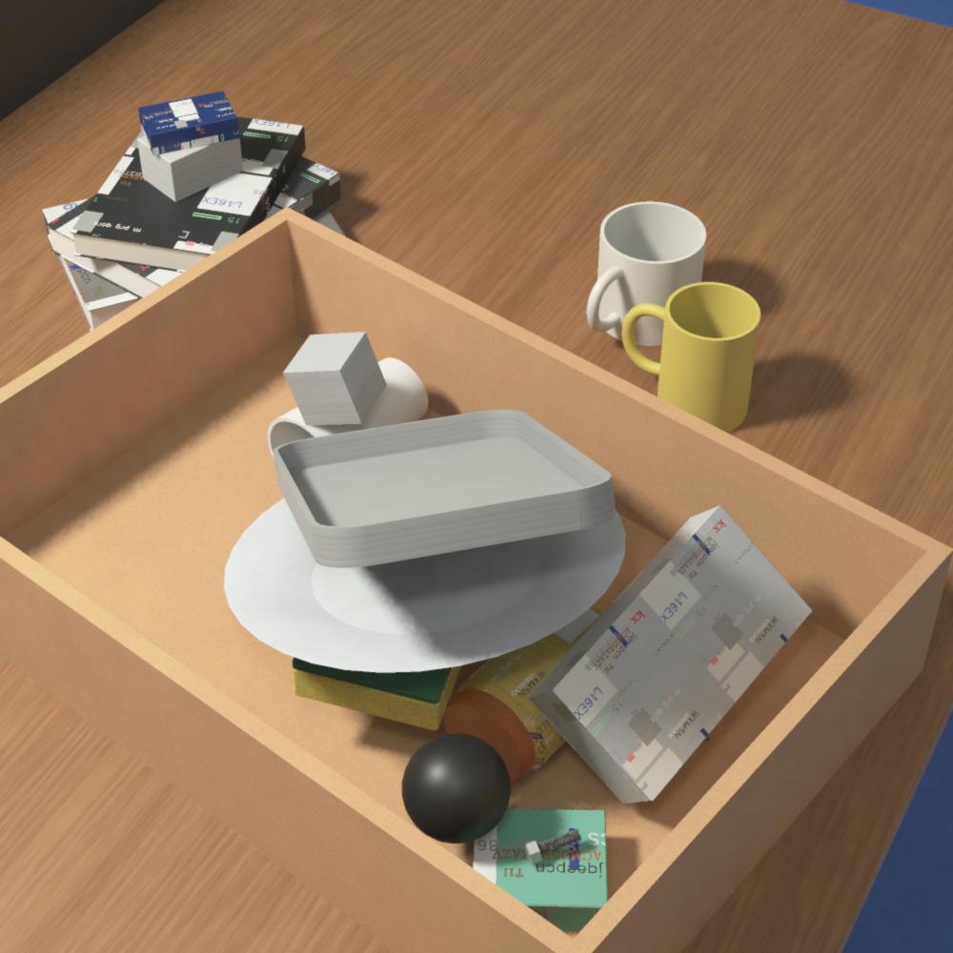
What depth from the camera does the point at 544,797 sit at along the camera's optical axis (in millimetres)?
1177

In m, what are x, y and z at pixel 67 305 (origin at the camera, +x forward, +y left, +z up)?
(1.557, 0.351, 0.147)

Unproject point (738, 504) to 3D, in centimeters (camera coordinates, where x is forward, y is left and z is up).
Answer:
(127.2, -18.3, -2.0)

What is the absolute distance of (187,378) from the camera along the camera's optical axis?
1.434 metres

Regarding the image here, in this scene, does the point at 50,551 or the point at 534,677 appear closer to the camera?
the point at 534,677

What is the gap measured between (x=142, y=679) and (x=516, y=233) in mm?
660

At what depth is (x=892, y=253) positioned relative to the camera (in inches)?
63.47

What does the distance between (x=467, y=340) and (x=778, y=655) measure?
0.332 metres

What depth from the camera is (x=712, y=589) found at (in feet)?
3.852

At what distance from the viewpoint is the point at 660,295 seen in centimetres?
148.2

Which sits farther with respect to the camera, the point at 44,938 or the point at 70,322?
the point at 70,322

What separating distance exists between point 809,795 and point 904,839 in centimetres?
92.7

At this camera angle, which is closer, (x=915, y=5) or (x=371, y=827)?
(x=371, y=827)

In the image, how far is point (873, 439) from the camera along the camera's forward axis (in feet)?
4.699

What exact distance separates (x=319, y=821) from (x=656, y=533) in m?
0.396

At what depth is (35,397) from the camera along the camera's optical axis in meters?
1.307

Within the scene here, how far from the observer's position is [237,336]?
1.461 meters
